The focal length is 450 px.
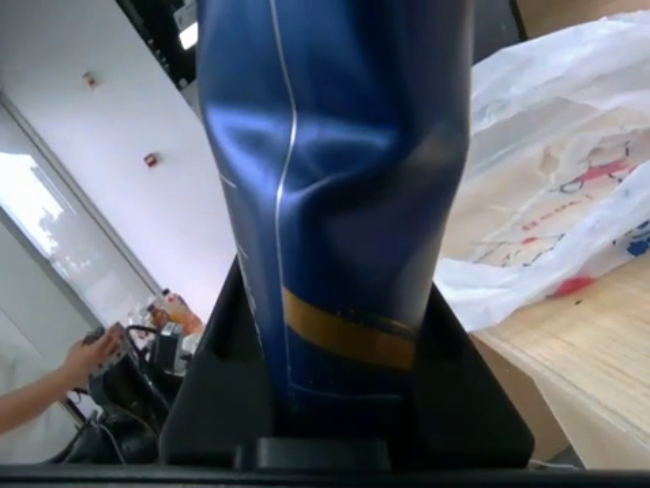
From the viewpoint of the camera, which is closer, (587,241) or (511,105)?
(587,241)

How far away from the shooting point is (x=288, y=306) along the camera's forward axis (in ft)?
0.20

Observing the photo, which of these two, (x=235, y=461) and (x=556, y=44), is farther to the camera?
(x=556, y=44)

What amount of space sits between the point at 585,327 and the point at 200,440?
0.969 feet

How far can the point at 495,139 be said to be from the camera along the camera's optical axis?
0.49m

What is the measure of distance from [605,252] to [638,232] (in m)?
0.02

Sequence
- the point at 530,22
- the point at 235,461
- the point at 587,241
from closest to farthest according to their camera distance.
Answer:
the point at 235,461 < the point at 587,241 < the point at 530,22

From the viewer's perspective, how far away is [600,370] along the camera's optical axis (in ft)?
0.87

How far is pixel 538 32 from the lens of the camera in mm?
705

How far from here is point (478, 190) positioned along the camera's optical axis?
0.53 metres

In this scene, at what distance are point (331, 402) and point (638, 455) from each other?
9.09 inches

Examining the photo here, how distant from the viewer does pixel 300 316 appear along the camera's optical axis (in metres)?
0.06

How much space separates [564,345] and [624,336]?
3.3cm

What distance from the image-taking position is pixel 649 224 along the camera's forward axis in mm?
306

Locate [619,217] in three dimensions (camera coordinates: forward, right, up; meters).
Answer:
(0.298, 0.188, 0.017)

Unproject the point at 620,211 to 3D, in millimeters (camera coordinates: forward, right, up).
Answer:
(301, 190, 21)

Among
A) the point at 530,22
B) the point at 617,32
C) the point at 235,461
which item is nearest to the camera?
the point at 235,461

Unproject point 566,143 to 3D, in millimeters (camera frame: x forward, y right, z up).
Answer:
(506, 263, 110)

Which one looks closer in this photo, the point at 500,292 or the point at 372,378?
the point at 372,378

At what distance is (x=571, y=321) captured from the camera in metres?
0.31

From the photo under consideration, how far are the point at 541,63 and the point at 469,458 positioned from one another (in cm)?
46.3

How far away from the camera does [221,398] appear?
0.234ft

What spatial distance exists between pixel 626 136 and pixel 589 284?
0.22 metres
